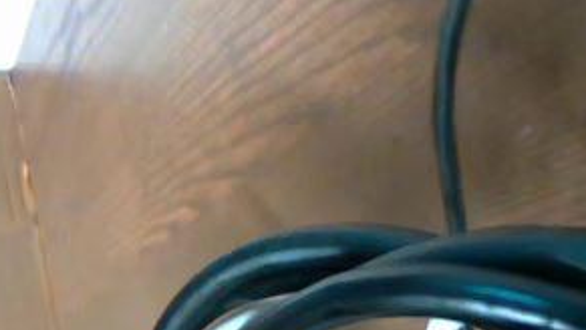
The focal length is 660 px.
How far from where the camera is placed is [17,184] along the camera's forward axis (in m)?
0.938

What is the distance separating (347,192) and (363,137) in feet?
0.099

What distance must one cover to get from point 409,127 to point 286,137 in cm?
10.3

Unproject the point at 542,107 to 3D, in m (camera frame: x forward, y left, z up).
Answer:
(0.216, -0.086, 0.020)

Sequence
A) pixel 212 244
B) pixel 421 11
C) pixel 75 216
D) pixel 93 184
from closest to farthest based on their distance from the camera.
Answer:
pixel 421 11
pixel 212 244
pixel 93 184
pixel 75 216

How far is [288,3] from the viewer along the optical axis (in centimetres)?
35.4

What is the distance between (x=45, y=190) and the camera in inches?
34.14

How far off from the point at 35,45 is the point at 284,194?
1.882 feet

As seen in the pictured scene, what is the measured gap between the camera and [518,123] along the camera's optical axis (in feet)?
0.739

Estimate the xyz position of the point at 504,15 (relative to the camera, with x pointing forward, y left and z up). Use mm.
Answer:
(229, -76, 54)

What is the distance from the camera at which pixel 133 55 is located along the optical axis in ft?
1.842

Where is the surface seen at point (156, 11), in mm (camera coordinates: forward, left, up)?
(512, 95, 110)

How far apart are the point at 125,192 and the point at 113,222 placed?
0.051 metres

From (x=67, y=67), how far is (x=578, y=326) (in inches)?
28.49

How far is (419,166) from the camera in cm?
27.2

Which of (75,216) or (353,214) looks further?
(75,216)

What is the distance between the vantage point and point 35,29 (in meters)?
0.836

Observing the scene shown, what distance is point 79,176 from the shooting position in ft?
2.389

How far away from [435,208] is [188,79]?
0.254 meters

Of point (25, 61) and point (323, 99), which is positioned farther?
point (25, 61)

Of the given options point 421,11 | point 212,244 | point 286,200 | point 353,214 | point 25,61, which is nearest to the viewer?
point 421,11

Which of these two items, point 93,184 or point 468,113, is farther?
point 93,184

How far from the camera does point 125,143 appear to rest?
1.951 ft
